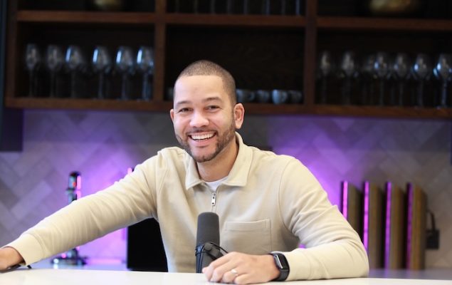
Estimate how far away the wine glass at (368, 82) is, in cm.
568.0
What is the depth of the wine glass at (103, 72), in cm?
566.0
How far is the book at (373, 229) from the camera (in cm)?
578.5
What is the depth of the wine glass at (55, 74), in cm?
567.2
